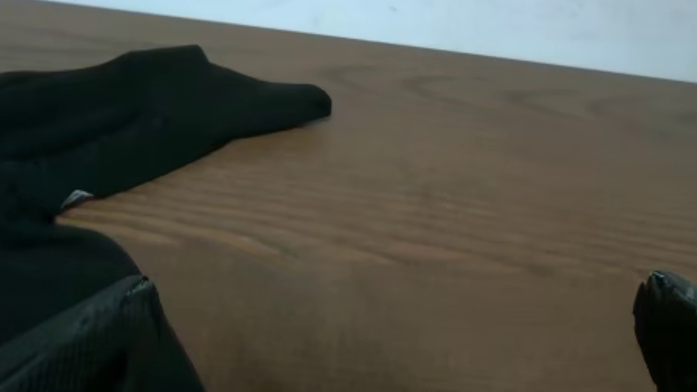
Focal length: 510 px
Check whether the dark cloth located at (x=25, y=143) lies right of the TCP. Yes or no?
No.
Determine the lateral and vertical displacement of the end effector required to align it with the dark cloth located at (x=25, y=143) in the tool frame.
Left by 0.248 meters / down by 0.087 meters.
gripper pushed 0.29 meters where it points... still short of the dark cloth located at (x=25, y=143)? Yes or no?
No.
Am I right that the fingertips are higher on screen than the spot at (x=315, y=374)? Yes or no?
Yes.
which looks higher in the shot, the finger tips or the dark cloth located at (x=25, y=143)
The dark cloth located at (x=25, y=143).
